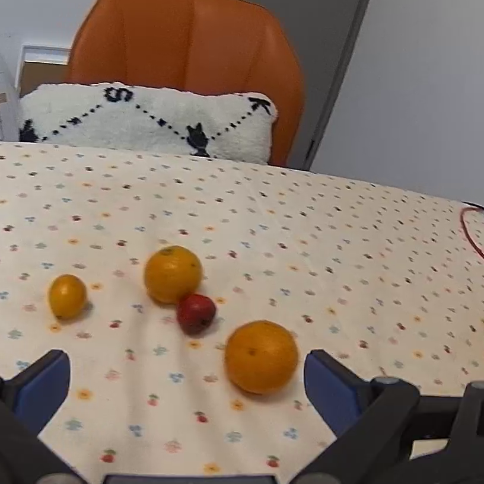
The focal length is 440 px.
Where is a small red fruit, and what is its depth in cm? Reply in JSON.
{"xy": [196, 312], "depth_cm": 26.9}
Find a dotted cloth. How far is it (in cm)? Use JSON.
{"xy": [373, 274], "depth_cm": 37.8}
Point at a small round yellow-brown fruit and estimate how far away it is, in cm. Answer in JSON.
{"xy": [172, 271], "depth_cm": 27.8}
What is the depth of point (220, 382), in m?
0.251
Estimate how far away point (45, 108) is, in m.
0.662
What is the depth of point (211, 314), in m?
0.273
